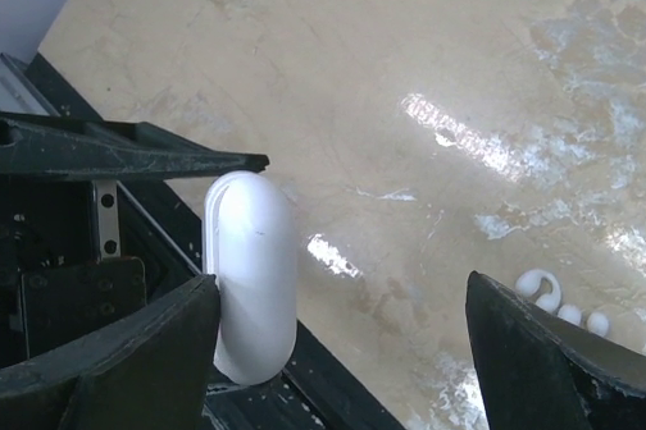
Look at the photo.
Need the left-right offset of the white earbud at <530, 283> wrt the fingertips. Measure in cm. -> 11.2 right
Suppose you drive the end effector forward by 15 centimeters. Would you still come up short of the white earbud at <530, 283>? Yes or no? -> no
